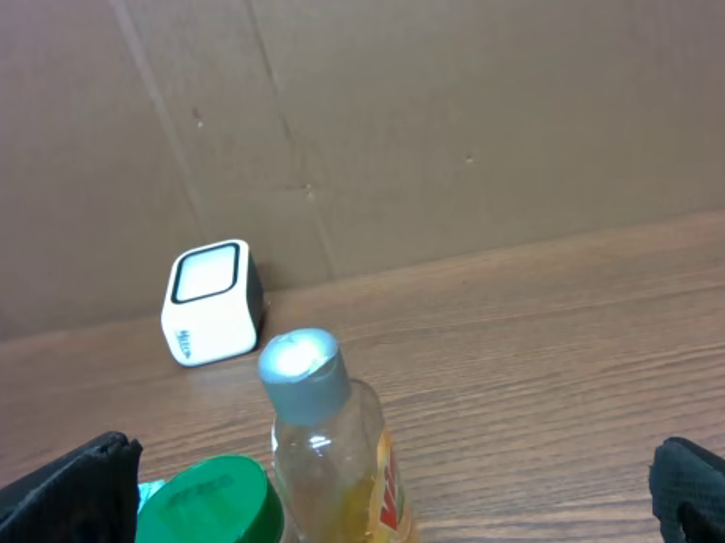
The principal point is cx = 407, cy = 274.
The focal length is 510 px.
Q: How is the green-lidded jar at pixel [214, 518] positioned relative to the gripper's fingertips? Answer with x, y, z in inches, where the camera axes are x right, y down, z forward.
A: (-3.5, 3.0, 5.4)
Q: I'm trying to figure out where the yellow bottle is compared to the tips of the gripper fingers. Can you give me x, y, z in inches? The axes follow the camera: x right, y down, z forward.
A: (-1.1, 1.3, 3.9)
